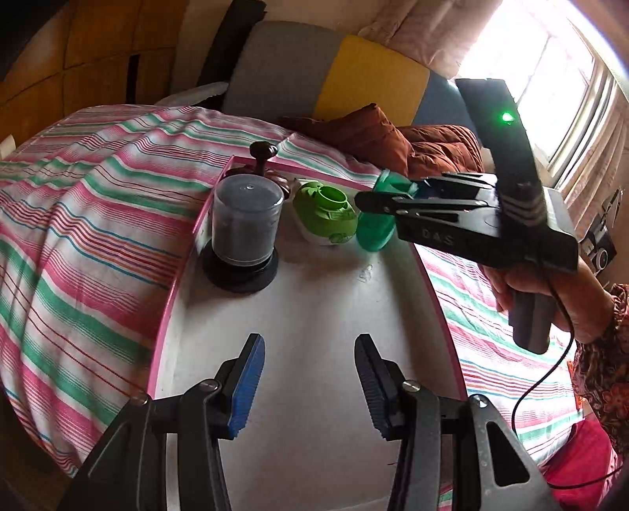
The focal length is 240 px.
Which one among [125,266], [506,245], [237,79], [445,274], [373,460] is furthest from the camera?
[237,79]

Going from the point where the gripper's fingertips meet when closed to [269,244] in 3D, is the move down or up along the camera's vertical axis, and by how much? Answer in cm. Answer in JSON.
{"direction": "up", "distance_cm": 5.3}

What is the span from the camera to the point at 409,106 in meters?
0.724

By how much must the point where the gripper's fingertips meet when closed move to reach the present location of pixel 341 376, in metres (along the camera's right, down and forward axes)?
(0.021, 0.032, 0.014)

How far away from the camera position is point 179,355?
121 millimetres

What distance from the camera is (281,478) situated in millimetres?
95

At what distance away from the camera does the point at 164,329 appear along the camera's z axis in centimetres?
10.3

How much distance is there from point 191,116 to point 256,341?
0.455 m

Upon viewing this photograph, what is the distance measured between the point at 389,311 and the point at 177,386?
16.5 centimetres

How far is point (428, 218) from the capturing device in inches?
4.73

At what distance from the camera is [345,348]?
0.520 feet

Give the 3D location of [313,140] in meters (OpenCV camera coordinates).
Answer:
(0.008, -0.245, 0.396)

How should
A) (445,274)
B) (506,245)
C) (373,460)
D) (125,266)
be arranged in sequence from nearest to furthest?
(506,245)
(373,460)
(125,266)
(445,274)

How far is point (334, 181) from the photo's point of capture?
0.257 meters

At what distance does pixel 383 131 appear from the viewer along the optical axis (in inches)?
14.14

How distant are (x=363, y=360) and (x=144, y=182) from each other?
27.5cm

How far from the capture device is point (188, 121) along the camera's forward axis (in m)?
0.333

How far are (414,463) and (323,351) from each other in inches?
4.51

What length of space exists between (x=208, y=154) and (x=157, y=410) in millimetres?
306

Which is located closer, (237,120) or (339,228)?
(339,228)

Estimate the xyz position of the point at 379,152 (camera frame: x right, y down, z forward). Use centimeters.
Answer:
(12.7, -22.0, 38.4)

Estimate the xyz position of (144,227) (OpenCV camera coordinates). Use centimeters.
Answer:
(-14.6, -4.1, 17.5)

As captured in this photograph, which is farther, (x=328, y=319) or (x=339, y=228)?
(x=339, y=228)

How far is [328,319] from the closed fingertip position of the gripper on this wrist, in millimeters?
42

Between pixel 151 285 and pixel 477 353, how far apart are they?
0.306 m

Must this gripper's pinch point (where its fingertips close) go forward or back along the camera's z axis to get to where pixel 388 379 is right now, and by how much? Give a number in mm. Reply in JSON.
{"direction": "back", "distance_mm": 54}

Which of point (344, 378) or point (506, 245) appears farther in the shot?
point (344, 378)
